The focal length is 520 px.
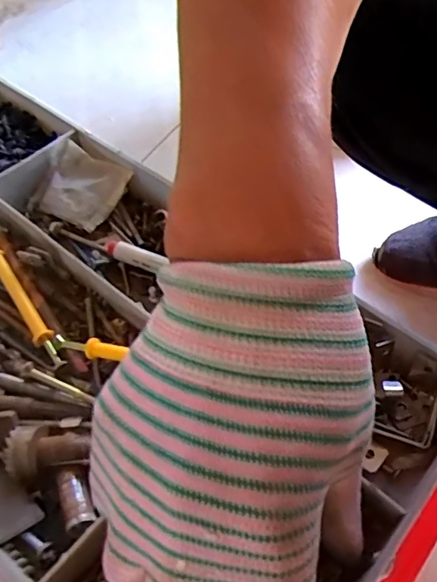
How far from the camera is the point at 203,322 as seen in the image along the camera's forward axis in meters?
0.172

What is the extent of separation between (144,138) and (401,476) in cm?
78.1

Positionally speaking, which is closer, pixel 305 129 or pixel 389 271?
pixel 305 129

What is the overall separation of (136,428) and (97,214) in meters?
0.210

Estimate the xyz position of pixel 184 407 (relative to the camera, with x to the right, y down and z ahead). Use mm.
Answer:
(-11, 38, 167)

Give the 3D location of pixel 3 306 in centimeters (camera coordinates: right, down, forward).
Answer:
(-12.8, 1.0, 31.9)

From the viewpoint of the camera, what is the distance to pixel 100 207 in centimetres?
35.9

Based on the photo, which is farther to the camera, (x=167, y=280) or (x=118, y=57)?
(x=118, y=57)

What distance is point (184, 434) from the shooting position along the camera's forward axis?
0.164m

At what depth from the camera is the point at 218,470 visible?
0.511ft

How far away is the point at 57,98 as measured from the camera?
37.56 inches

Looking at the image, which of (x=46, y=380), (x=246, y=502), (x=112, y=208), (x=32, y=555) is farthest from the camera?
(x=112, y=208)

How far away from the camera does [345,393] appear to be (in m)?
0.168

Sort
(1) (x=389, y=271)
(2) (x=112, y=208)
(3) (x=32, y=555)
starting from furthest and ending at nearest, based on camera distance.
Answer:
(1) (x=389, y=271)
(2) (x=112, y=208)
(3) (x=32, y=555)

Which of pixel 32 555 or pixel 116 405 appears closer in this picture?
pixel 116 405

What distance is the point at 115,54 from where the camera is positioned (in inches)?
39.69

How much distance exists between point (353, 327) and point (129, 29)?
1.058 meters

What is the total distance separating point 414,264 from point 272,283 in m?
0.489

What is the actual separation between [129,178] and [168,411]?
8.79 inches

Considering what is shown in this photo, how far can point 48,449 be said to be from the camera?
25.4 centimetres

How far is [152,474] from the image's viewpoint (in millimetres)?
167

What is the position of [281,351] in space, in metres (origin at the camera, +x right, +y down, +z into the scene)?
(0.020, 0.019, 0.163)

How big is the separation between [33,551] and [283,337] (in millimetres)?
164
